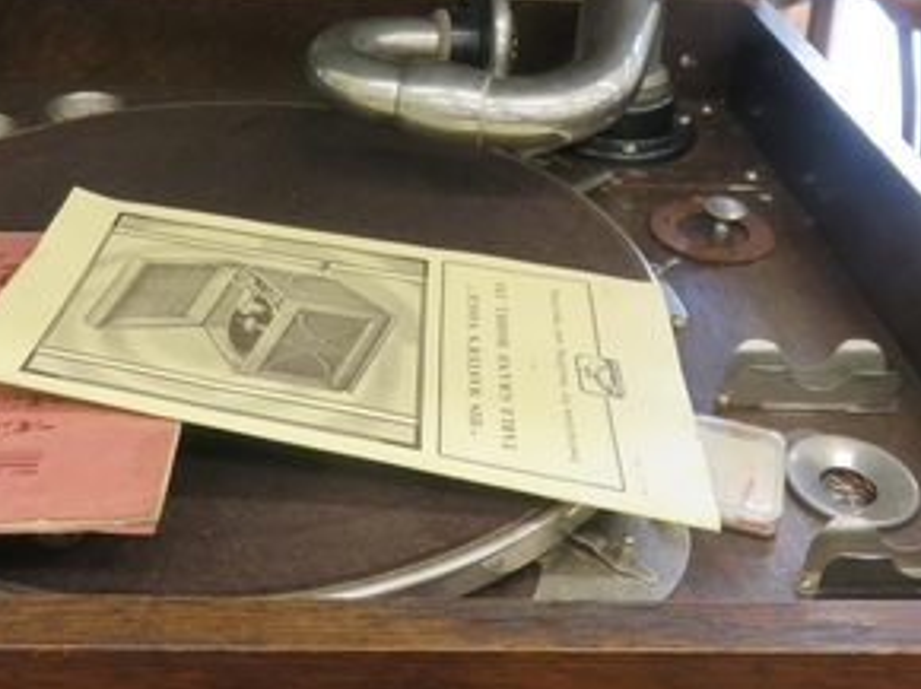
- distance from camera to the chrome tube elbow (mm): 498
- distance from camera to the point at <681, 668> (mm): 331
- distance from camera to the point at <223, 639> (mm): 329
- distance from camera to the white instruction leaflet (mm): 430
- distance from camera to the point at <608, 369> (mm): 431
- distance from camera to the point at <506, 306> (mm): 458
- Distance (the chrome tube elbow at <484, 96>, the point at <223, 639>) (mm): 227
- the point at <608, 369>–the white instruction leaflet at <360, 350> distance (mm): 74
